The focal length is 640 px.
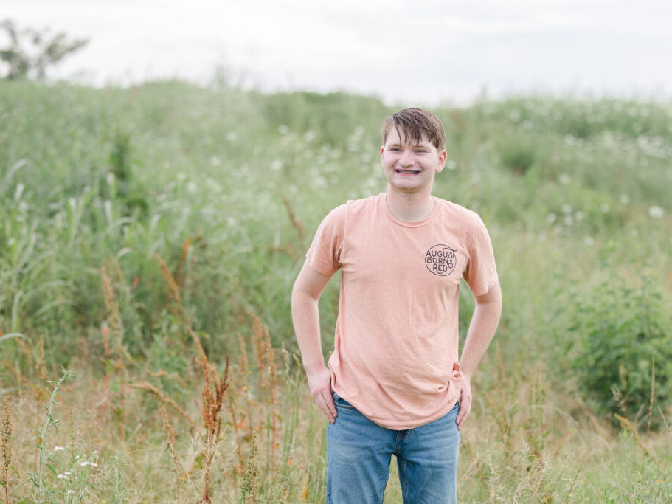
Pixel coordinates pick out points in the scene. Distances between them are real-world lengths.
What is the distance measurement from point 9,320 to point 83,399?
99cm

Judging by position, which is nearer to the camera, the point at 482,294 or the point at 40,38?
the point at 482,294

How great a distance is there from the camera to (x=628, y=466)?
2.83 metres

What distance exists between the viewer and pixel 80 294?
470cm

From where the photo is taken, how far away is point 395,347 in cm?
217

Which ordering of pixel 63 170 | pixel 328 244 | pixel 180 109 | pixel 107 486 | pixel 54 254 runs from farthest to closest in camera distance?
pixel 180 109
pixel 63 170
pixel 54 254
pixel 107 486
pixel 328 244

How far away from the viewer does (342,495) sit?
2.21 m

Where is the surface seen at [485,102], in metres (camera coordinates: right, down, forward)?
(3.54, -3.54, 14.96)

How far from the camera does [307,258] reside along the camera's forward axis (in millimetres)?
2398

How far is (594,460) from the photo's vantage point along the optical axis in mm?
3717

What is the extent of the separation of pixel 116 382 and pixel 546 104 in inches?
532

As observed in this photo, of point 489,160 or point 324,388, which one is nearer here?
point 324,388

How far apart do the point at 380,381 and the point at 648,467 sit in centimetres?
149

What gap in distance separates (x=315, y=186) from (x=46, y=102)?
3826 millimetres

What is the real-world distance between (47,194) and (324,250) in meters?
4.22

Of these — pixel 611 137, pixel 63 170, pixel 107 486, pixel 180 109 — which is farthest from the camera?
pixel 611 137

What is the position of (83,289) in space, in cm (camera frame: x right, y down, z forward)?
(-182, 27, 464)

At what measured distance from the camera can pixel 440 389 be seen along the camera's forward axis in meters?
2.21

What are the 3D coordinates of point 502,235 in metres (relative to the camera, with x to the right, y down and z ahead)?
(1.93, -0.20, 7.35)

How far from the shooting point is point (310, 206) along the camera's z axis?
253 inches

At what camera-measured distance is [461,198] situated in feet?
20.9

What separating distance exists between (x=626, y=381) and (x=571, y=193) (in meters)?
5.56

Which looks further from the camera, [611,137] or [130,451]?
[611,137]
